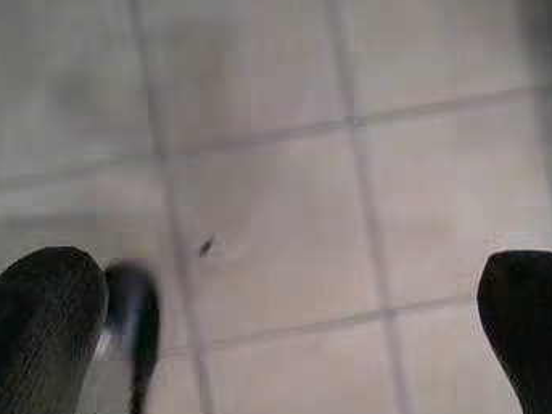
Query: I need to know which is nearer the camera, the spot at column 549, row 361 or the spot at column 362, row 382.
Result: The spot at column 549, row 361
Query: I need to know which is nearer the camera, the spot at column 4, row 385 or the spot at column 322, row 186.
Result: The spot at column 4, row 385
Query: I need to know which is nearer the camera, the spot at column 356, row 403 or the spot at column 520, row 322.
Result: The spot at column 520, row 322
